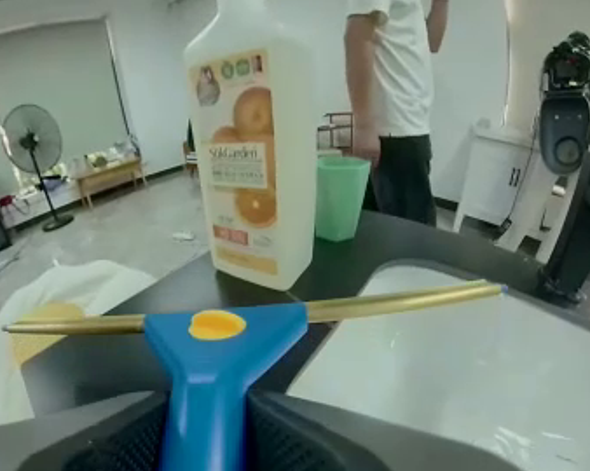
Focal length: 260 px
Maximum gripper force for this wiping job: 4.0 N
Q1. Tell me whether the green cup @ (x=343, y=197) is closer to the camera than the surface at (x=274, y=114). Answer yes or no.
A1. no

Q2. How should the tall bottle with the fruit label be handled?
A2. Keep it upright and grip firmly

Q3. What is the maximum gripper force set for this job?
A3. The maximum gripper force is 4.0 N.

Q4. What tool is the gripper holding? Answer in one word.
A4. Squeegee

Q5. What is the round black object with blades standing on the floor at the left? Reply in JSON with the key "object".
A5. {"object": "fan"}

